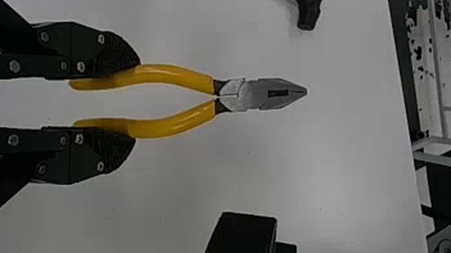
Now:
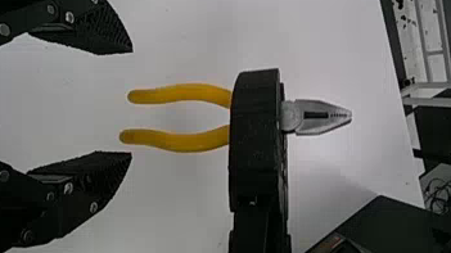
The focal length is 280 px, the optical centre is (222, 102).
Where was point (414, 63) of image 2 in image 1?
[429, 115]
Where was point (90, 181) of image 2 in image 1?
on the gripper
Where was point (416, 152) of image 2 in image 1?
[426, 209]
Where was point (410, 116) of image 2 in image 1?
[421, 169]
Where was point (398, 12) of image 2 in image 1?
[416, 62]
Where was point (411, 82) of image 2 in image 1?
[425, 135]
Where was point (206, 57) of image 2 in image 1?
[212, 130]
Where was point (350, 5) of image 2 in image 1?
[369, 81]
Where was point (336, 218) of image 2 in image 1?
out of view
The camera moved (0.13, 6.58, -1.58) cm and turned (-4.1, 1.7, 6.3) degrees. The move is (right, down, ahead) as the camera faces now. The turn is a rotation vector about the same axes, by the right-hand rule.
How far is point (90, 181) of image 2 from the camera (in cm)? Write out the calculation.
Match in image 1: it moves with the camera, so can't triangulate
Depth ≈ 13.8 cm
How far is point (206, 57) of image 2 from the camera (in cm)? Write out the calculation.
Match in image 1: (212, 130)
Lens distortion: small
Corrected for the turn = (212, 130) rotated by (4.1, -1.7, -6.3) degrees = (206, 111)
Disparity in y = 111 − 57 = 54 px
Pixels from centre = 111 − 102 = 9 px
Depth = (focal length × move down − pixels from centre × move ahead) ÷ disparity = (280 × 6.58 − 9 × (-1.58)) ÷ 54 = (1842.4 − (-14.22)) ÷ 54 = 1856.62 ÷ 54 = 34.4 cm
